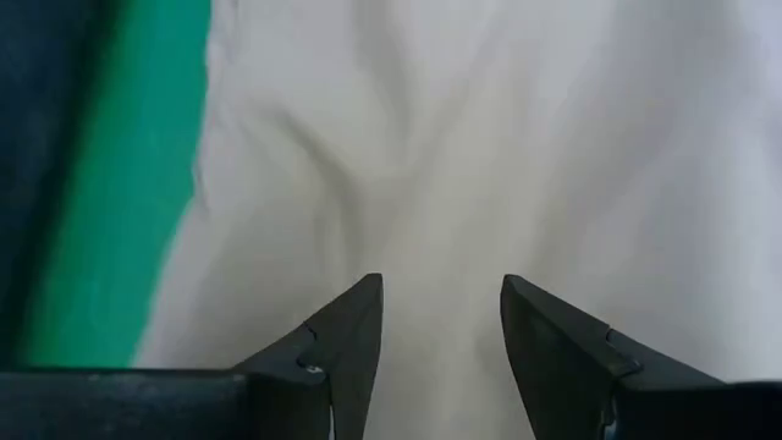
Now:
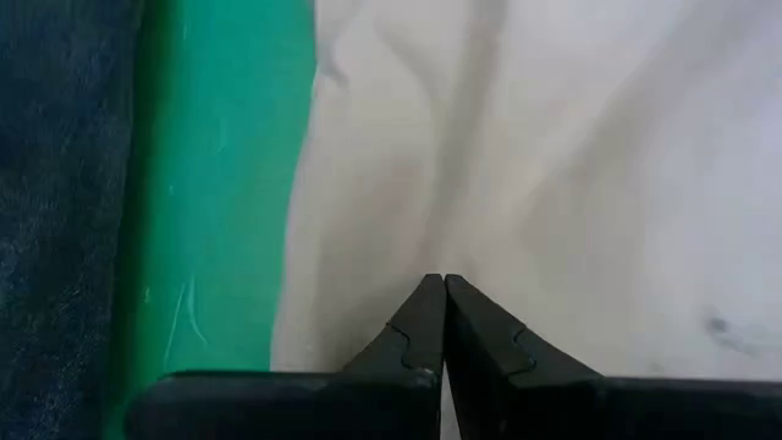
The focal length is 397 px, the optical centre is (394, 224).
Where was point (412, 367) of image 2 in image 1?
on the gripper
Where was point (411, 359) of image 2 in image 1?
on the gripper
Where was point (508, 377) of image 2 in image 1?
on the gripper
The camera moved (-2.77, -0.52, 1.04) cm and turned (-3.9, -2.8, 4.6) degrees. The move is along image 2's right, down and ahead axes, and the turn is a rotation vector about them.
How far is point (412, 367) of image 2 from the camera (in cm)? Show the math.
Same point in image 1: it moves with the camera, so can't triangulate
Estimated depth ≈ 5.9 cm
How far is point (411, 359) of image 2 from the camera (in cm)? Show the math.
Same point in image 1: it moves with the camera, so can't triangulate
Estimated depth ≈ 6.1 cm
